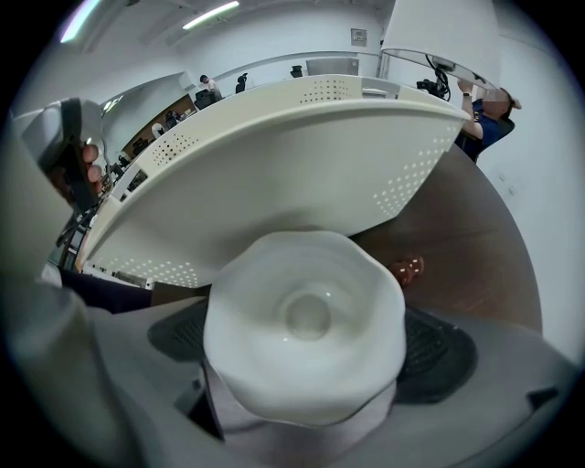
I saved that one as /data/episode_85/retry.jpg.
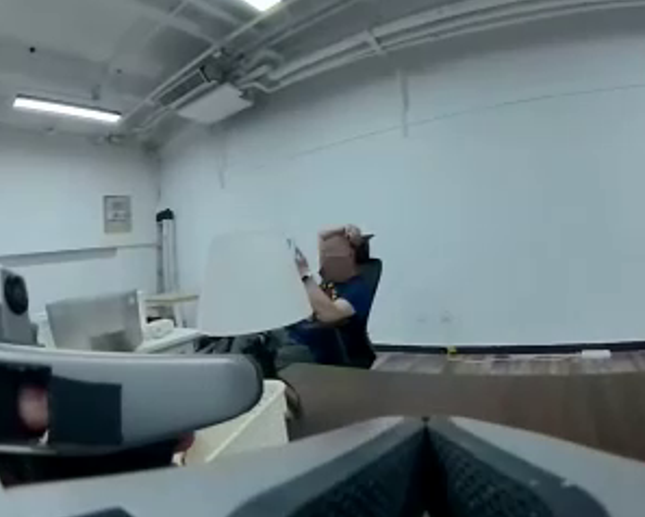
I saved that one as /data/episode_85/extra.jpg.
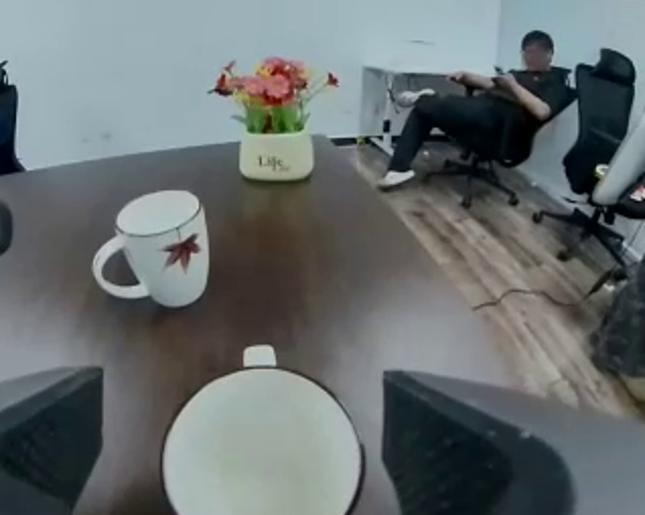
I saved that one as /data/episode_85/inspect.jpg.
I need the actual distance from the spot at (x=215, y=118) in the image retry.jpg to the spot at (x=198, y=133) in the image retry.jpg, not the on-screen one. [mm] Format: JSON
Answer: {"answer_mm": 41}
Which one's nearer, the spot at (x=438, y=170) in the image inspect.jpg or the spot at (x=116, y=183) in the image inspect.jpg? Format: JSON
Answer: {"answer": "spot at (x=116, y=183) in the image inspect.jpg"}
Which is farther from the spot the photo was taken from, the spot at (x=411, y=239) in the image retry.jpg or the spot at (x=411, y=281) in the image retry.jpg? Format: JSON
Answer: {"answer": "spot at (x=411, y=239) in the image retry.jpg"}
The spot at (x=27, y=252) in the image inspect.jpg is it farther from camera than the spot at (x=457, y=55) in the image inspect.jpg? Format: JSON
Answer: {"answer": false}
